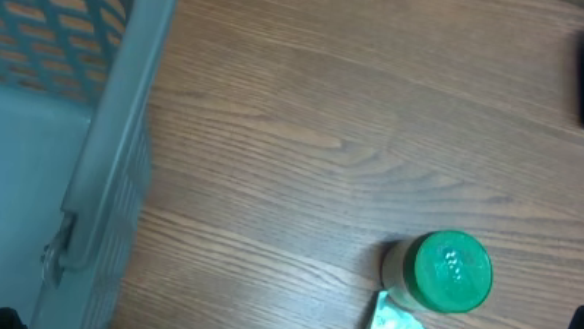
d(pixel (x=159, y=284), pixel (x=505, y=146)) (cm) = 37.7
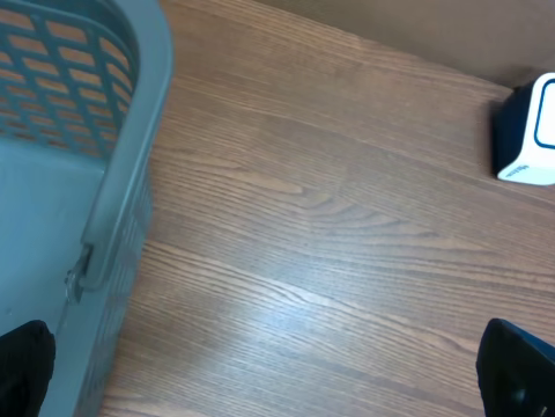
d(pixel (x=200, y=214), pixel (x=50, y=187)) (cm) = 17.1
